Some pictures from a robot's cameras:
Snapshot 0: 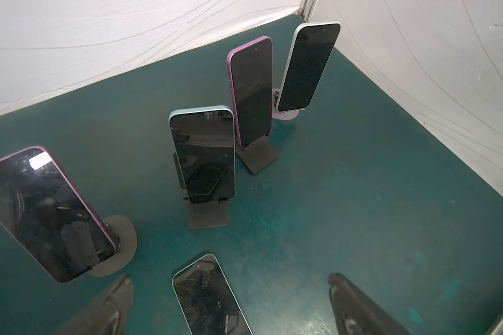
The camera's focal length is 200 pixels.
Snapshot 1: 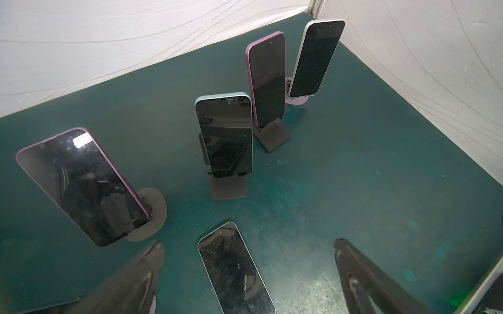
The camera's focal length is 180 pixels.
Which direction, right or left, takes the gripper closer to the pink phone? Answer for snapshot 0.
Left.
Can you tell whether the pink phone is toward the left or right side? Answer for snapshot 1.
Left.
